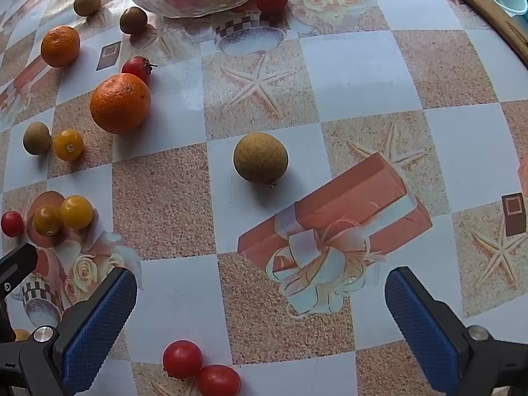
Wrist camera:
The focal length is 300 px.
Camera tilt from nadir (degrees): 12°
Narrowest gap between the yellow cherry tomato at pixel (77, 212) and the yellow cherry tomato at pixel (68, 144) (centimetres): 2.9 centimeters
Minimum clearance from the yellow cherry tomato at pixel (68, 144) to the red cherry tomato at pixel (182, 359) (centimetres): 13.2 centimeters
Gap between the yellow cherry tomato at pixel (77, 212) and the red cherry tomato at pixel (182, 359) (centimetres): 8.7 centimeters
